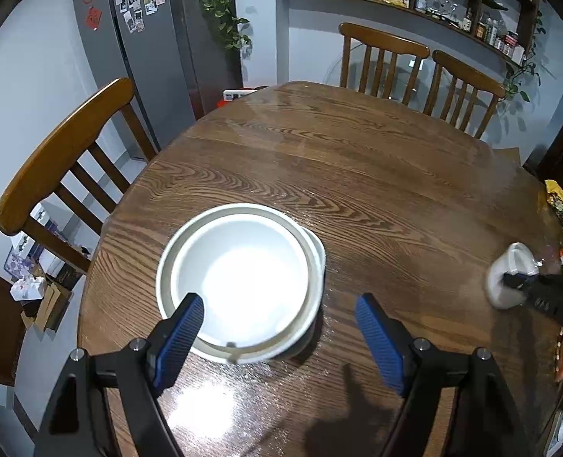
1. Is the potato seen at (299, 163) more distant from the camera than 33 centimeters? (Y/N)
Can't see any potato.
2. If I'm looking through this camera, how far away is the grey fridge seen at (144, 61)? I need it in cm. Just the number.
77.9
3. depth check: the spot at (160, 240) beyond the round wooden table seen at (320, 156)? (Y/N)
N.
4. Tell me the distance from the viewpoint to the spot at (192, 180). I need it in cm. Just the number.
33.2
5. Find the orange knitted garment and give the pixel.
Not in frame.
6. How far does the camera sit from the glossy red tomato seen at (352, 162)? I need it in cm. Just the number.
No glossy red tomato in view.
